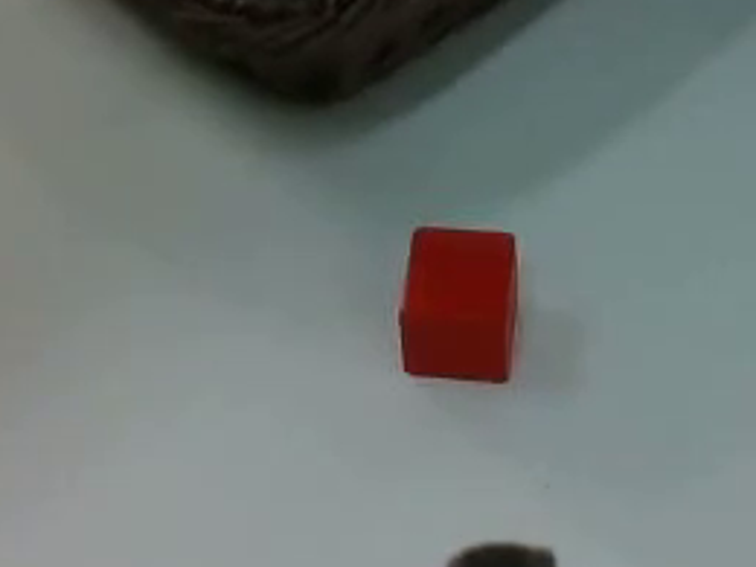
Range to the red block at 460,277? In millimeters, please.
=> About 466 mm.
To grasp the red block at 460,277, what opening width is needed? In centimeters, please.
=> Just about 3.0 cm.
